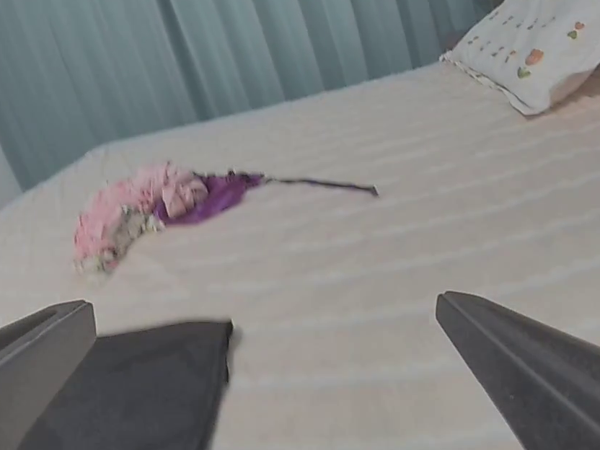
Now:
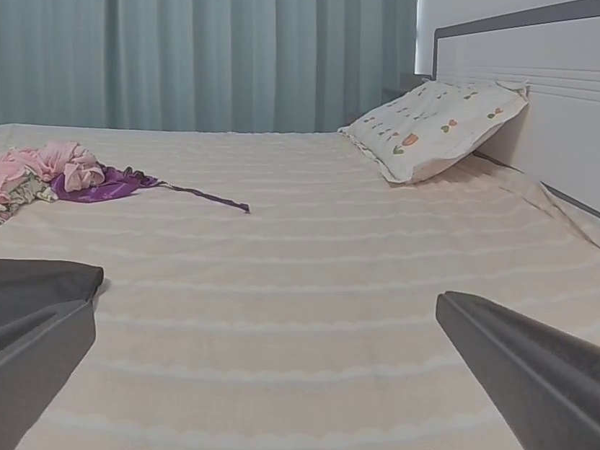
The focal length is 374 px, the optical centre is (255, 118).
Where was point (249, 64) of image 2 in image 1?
[323, 14]
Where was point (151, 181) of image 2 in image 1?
[257, 179]
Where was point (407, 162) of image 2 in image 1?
[539, 85]
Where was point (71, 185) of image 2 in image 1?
[173, 210]
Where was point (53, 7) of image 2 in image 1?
[107, 21]
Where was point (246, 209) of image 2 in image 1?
[372, 191]
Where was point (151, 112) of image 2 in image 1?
[236, 93]
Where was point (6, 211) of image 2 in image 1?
[113, 258]
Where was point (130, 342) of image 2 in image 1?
[282, 416]
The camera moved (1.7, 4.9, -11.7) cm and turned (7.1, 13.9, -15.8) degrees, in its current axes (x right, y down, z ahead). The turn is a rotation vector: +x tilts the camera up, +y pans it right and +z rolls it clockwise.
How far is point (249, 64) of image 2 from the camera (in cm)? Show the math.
In image 1: (323, 14)
Lens distortion: small
Without the rotation = (323, 14) rotated by (-7.1, -13.9, 15.8) degrees = (250, 73)
Shift in y = 73 - 64 = 9 px, too small to triangulate
Depth ~ 186.2 cm
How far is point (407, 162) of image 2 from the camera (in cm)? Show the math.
In image 1: (539, 85)
Lens distortion: too large to triangulate
Depth ~ 89.8 cm
